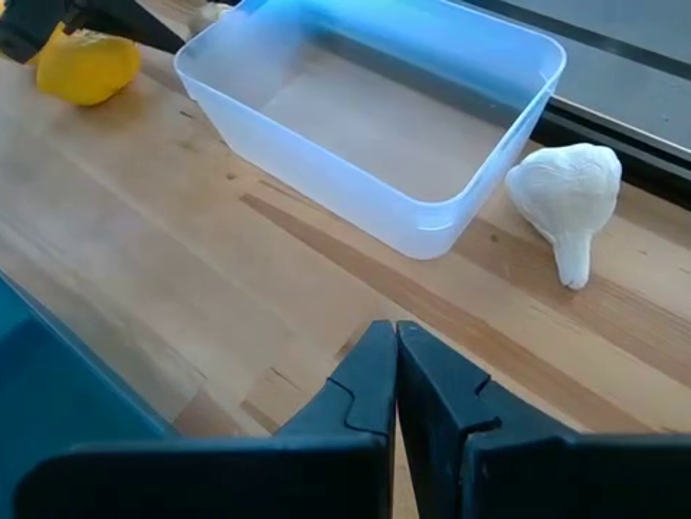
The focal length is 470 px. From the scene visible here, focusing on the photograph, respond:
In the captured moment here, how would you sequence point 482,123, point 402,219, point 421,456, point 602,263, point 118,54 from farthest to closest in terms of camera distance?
1. point 118,54
2. point 482,123
3. point 602,263
4. point 402,219
5. point 421,456

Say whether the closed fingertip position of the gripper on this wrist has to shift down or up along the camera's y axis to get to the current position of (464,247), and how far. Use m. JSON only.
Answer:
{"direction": "up", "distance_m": 0.026}

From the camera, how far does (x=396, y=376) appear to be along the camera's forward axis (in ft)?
0.26

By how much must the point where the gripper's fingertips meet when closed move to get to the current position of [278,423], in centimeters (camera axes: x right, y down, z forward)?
(-4.5, 6.0, 11.6)

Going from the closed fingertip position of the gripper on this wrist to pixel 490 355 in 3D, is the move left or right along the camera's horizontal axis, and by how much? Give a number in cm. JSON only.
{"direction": "right", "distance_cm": 5.8}

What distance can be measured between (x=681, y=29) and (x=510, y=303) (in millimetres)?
1685

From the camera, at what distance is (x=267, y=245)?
27.5 cm

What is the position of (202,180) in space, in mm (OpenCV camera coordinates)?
(-92, -51, 305)

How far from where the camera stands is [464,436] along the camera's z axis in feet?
0.20

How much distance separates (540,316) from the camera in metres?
0.24

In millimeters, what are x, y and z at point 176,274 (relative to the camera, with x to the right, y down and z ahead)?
(-97, 9, 272)

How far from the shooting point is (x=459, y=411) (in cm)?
6.4

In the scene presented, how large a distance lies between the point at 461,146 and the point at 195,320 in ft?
0.62

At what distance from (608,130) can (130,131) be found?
1.025 feet

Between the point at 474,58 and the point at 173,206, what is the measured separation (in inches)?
8.07

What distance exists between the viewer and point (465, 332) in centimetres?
23.6

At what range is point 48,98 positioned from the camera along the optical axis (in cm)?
36.3

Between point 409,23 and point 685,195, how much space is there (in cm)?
18.8

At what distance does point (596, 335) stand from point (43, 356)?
0.949 feet

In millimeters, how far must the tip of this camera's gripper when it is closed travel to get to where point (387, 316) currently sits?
137

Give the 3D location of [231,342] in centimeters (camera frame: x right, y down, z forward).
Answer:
(-6.0, 4.4, 24.8)

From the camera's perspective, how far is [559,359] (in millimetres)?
224

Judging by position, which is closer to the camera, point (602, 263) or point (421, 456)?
point (421, 456)

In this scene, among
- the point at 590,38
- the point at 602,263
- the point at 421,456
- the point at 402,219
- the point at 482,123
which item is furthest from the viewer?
the point at 590,38

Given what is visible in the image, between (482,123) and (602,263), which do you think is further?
(482,123)

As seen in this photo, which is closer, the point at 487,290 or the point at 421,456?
the point at 421,456

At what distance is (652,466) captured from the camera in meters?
0.03
